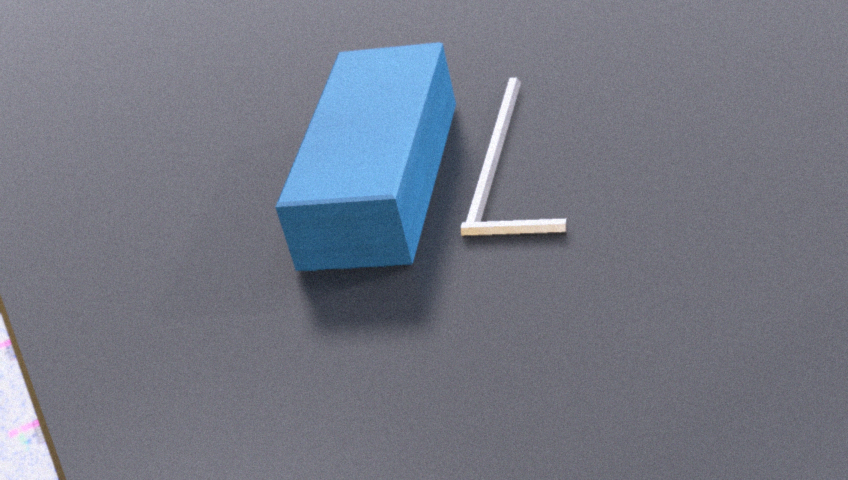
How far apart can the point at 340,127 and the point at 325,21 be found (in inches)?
4.73

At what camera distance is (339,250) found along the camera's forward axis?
40.0cm

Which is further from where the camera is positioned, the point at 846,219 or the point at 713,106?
the point at 713,106

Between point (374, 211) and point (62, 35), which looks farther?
point (62, 35)

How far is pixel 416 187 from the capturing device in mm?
408

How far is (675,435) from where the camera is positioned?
32.9cm

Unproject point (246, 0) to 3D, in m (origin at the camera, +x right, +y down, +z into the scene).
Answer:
(-0.068, -0.092, 0.557)

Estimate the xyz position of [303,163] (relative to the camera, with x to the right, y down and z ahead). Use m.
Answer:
(-0.034, -0.021, 0.408)

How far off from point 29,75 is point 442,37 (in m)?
0.159

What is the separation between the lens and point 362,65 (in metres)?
0.447

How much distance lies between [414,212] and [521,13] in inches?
5.02

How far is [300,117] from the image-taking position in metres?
0.477

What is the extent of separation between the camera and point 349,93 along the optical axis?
17.10 inches

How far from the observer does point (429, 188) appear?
422mm

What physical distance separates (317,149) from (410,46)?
0.057m

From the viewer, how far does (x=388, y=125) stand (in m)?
0.415

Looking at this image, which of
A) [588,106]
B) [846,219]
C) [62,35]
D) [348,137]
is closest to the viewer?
[846,219]
